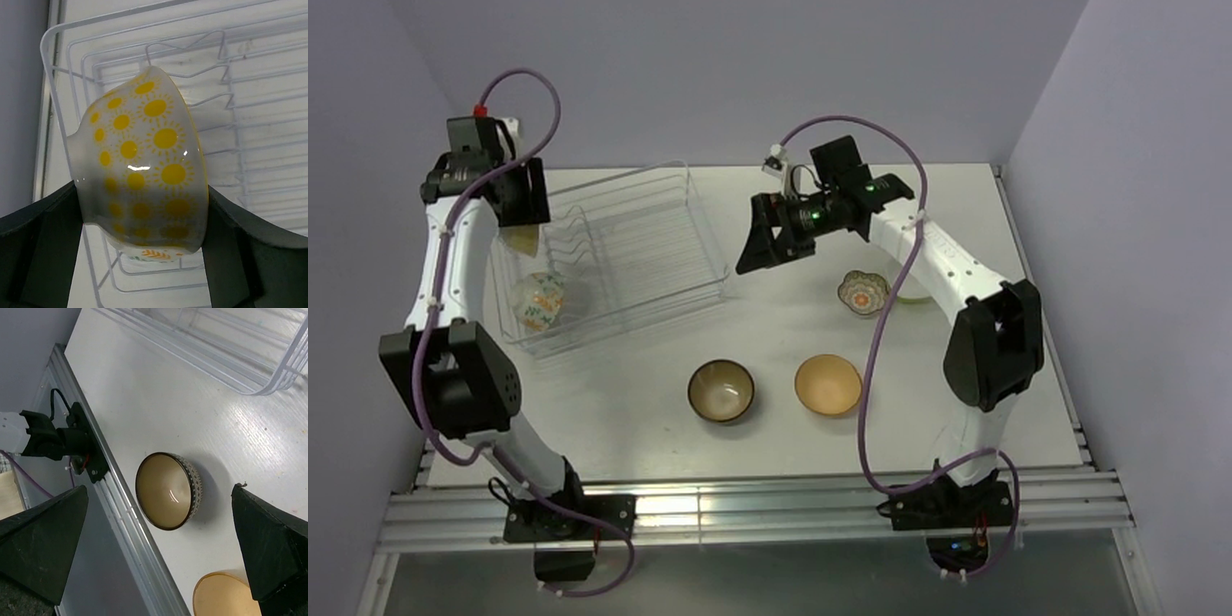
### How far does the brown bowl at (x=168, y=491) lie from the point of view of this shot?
41.2 cm.

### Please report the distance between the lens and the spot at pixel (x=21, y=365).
69.5 cm.

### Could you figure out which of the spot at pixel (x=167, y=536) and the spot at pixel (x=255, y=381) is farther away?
The spot at pixel (x=167, y=536).

